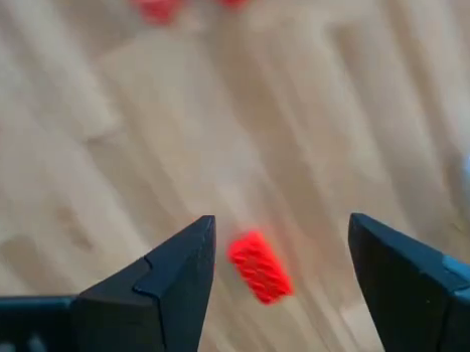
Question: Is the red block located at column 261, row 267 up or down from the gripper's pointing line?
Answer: down

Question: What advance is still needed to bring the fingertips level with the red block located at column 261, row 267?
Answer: 14.7 centimetres

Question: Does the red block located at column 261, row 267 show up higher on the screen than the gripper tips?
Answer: no

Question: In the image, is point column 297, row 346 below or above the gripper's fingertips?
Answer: below

